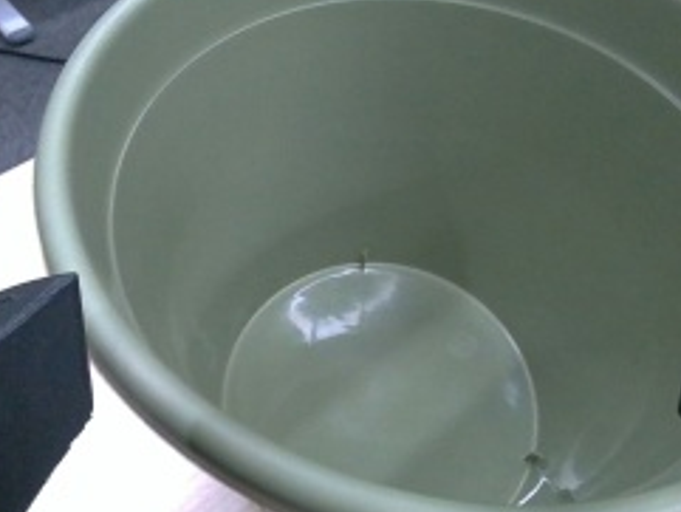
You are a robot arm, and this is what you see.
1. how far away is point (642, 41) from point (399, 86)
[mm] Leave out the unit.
84
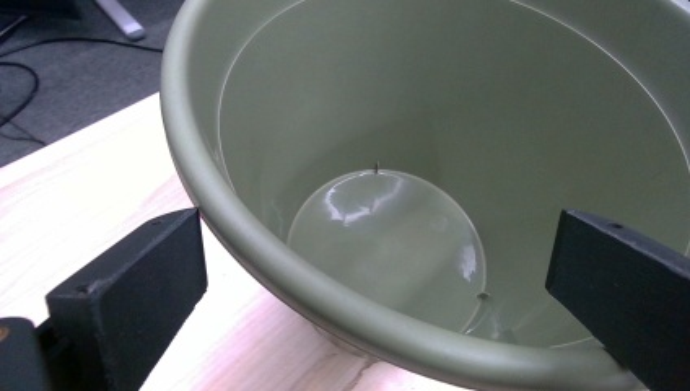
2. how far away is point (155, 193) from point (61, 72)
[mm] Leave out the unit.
1440
